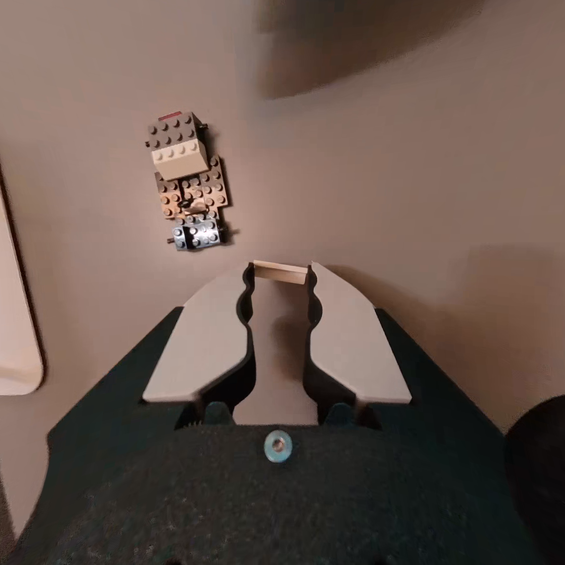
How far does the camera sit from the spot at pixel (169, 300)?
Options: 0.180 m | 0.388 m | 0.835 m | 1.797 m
0.180 m
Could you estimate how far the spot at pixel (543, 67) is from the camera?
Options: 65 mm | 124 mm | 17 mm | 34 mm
124 mm
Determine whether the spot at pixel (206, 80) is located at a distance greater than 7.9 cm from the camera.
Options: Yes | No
Yes
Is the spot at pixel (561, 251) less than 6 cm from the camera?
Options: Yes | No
No
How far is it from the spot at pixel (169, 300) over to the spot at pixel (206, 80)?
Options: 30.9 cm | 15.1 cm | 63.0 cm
15.1 cm
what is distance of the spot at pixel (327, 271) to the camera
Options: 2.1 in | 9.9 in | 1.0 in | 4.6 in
4.6 in
